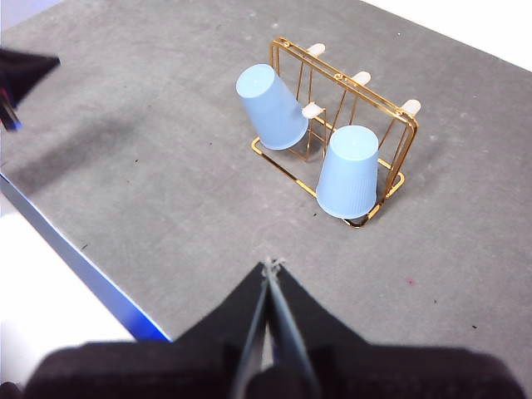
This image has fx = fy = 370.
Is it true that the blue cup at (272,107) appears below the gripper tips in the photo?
no
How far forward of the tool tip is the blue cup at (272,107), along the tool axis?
357 mm
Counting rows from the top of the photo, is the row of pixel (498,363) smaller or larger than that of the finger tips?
larger
